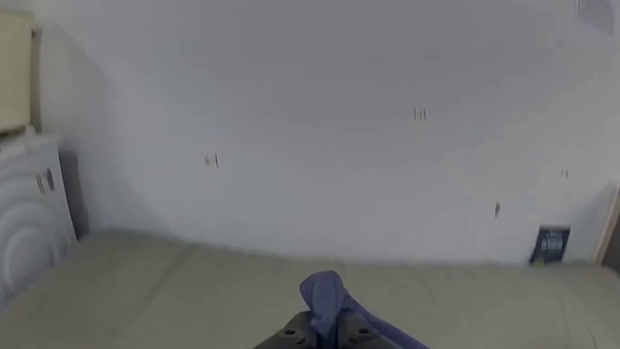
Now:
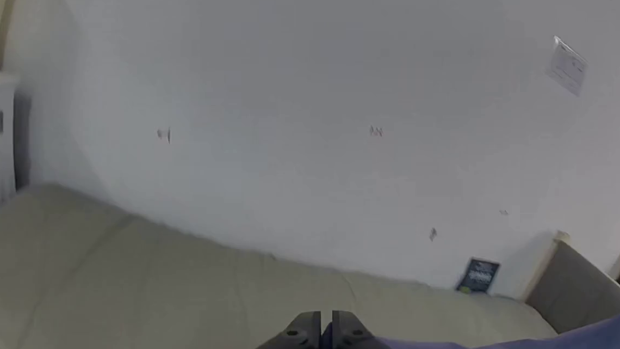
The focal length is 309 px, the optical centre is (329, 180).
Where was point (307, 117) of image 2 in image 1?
[347, 116]
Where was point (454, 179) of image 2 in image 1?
[507, 148]
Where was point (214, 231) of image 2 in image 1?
[278, 246]
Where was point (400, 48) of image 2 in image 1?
[423, 28]
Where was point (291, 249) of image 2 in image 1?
[357, 251]
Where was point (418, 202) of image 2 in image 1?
[475, 179]
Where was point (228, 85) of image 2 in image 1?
[263, 101]
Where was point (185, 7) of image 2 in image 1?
[204, 37]
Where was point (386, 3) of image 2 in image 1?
out of view
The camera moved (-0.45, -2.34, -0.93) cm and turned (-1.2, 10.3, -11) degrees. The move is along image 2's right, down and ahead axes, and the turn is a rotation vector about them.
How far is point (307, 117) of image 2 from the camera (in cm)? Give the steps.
Match in image 1: (347, 116)
Lens distortion: small
Corrected for the turn = (347, 116) rotated by (1.2, -10.3, 11) degrees = (304, 108)
Disparity in y = 108 − 117 = -9 px, too small to triangulate
Depth by eye ≈ 89.6 cm
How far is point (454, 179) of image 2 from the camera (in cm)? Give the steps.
Match in image 1: (507, 148)
Lens distortion: too large to triangulate
Depth by eye ≈ 101.1 cm
